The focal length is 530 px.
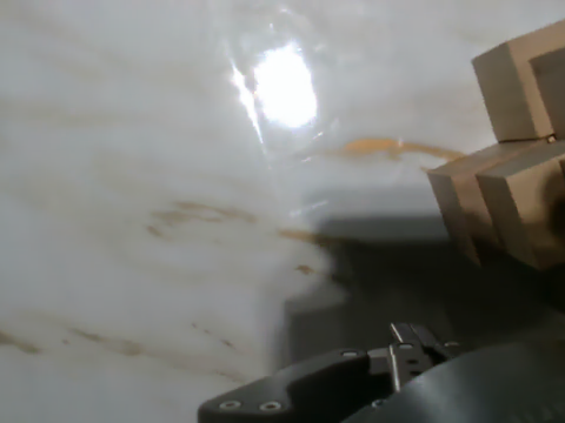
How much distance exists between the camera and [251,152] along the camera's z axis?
364 millimetres

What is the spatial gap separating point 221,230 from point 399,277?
129 millimetres

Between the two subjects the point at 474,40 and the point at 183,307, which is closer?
the point at 474,40

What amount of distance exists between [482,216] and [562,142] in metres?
0.06

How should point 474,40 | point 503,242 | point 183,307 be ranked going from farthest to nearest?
point 183,307 → point 474,40 → point 503,242

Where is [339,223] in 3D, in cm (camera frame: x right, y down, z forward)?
(4.0, 0.9, 36.7)

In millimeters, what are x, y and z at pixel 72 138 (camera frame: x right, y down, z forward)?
(-140, -49, 368)

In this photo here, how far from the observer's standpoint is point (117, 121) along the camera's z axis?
0.37 metres

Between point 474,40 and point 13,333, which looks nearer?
point 474,40

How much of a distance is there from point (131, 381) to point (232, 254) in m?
0.12

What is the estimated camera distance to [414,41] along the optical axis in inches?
13.82

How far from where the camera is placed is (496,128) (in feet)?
1.15

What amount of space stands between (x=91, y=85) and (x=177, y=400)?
22.6 cm

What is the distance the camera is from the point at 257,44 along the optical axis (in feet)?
1.17

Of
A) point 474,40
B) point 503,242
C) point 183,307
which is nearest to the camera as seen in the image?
point 503,242

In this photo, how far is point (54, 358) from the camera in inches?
15.21

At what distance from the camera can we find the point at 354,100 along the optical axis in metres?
0.36

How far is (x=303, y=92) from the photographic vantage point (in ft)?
1.18

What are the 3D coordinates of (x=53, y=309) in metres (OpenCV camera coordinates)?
(-0.158, 0.068, 0.382)

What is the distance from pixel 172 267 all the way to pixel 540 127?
0.25 m

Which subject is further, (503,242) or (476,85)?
(476,85)

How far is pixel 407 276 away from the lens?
1.214ft

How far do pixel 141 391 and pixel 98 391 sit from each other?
0.03 metres
